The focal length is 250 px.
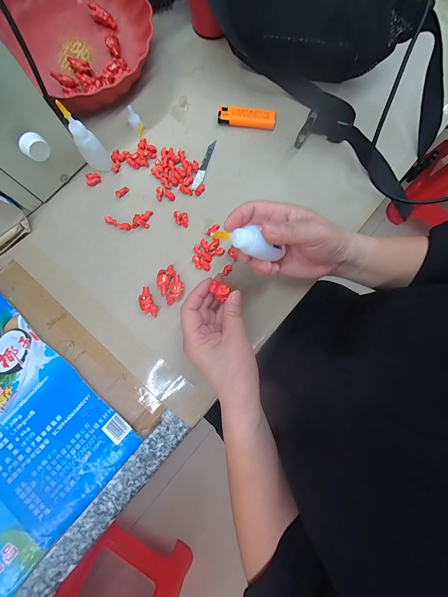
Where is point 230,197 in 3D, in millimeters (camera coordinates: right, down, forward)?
(9, -138, 347)

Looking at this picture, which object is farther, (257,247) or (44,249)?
(44,249)

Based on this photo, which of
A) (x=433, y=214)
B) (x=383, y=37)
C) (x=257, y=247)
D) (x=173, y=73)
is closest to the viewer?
(x=257, y=247)

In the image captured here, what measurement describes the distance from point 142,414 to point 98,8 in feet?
1.898

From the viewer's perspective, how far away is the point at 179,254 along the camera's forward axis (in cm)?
33.2

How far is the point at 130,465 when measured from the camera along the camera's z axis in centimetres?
29.2

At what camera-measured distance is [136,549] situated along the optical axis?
84.3 centimetres

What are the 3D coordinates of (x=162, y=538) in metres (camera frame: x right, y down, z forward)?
(-0.224, 0.869, 0.914)

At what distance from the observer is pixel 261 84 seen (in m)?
0.380

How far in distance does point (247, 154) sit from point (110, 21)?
299mm

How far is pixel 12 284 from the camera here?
325mm

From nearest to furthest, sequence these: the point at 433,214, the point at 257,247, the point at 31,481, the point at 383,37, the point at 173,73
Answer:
the point at 257,247
the point at 31,481
the point at 383,37
the point at 173,73
the point at 433,214

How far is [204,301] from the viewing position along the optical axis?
0.266m

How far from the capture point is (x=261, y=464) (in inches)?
9.81

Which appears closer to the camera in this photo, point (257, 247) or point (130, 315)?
point (257, 247)

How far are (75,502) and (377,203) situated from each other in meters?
0.513

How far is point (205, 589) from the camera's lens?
0.938 m

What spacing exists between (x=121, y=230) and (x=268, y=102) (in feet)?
0.952

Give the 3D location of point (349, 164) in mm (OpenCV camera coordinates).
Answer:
(177, -189, 358)

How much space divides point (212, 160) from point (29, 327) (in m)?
0.322

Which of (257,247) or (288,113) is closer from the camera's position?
(257,247)

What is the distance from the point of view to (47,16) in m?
0.383

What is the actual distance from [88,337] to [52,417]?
96 millimetres
